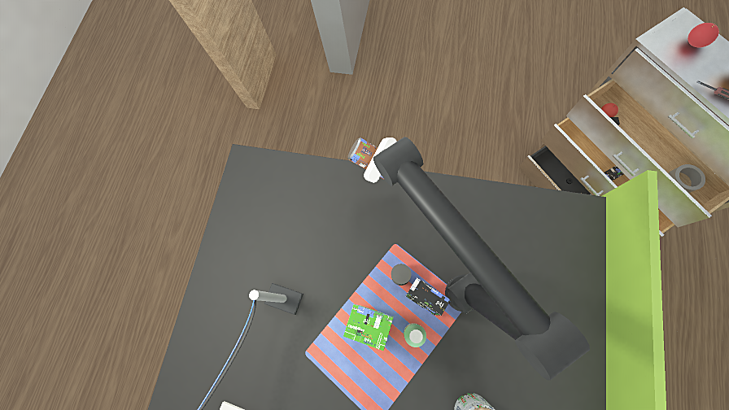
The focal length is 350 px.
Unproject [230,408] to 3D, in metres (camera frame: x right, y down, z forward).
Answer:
(-0.339, 0.517, 0.899)

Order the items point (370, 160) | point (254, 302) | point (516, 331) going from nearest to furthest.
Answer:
1. point (516, 331)
2. point (254, 302)
3. point (370, 160)

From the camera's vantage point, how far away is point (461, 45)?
2243 mm

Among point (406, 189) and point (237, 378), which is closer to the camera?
point (406, 189)

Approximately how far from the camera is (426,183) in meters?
0.68

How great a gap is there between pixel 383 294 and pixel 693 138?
1.20m

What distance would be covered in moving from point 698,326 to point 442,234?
1839 millimetres

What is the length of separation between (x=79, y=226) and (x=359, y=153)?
2.06 m

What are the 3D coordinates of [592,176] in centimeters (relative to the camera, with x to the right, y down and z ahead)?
(95.7, -11.8, 148.6)

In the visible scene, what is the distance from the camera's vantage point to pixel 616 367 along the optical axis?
32.73 inches

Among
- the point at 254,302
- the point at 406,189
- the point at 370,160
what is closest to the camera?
the point at 406,189

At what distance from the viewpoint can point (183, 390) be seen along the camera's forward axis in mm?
935

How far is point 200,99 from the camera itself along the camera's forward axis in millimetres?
2287

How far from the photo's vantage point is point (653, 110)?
4.202 ft

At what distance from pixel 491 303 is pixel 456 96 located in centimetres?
169.1

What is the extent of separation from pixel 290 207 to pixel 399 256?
1.166 feet

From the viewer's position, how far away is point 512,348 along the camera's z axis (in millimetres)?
899

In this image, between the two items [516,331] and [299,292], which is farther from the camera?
[299,292]

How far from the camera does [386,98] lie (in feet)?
7.14

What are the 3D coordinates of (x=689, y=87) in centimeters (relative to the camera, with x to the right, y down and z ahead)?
(105.0, -38.0, 114.5)

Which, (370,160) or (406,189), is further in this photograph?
(370,160)

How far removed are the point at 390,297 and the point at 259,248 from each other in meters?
0.40

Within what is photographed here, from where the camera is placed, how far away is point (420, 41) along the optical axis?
227.8cm
